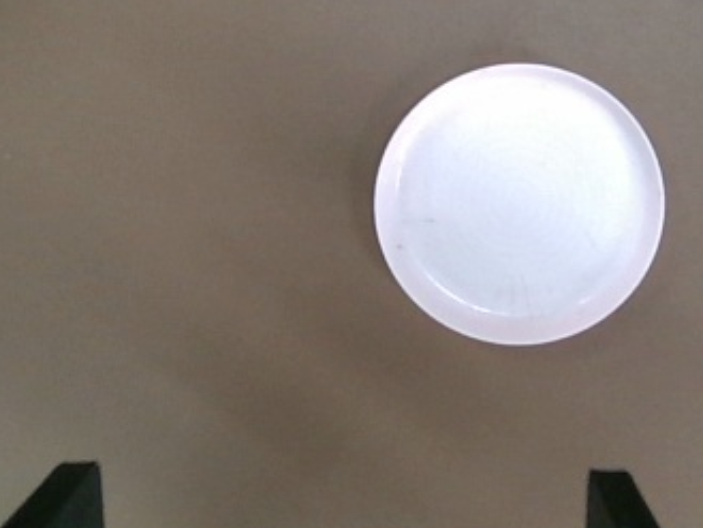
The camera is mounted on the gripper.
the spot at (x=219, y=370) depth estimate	0.612 metres
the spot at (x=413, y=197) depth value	0.550 metres
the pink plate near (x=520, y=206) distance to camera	0.540 metres
